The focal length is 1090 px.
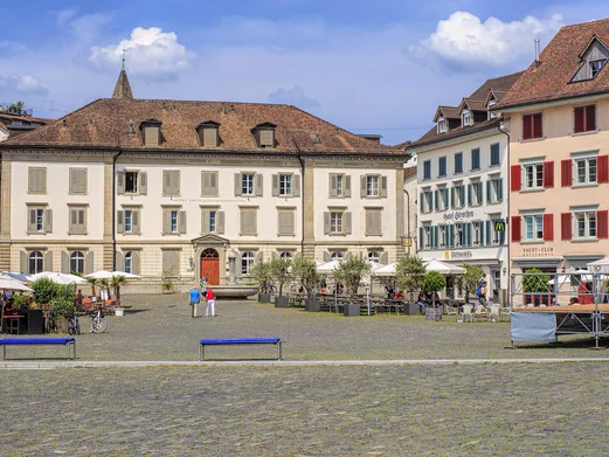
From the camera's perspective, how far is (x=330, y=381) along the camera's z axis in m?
17.7

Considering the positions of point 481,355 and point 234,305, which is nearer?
point 481,355

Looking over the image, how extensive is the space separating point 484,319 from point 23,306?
54.1 ft

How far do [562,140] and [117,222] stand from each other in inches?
1203

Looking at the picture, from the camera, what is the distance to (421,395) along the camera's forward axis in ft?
51.0

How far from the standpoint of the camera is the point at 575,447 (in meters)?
10.8

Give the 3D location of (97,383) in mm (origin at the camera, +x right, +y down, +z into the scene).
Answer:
(-3361, 2526, 17700)

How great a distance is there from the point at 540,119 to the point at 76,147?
30663mm

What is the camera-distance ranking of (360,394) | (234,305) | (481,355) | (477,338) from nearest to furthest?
(360,394) → (481,355) → (477,338) → (234,305)

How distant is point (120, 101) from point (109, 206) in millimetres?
8940

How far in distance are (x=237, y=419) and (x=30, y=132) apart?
61.4 m

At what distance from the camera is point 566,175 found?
54583 mm

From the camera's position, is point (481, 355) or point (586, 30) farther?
point (586, 30)

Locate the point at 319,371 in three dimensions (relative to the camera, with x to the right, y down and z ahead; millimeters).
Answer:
(273, 2563, 19545)

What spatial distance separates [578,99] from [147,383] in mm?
40636

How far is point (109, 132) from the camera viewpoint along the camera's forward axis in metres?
72.5

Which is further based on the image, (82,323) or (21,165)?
(21,165)

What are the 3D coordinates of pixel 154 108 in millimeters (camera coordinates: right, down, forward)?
(-10403, -8372, 75711)

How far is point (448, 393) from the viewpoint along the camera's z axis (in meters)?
15.8

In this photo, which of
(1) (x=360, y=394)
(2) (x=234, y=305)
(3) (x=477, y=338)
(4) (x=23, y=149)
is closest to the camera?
(1) (x=360, y=394)

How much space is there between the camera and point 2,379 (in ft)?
61.2

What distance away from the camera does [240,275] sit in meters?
72.7

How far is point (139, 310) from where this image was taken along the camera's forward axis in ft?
172
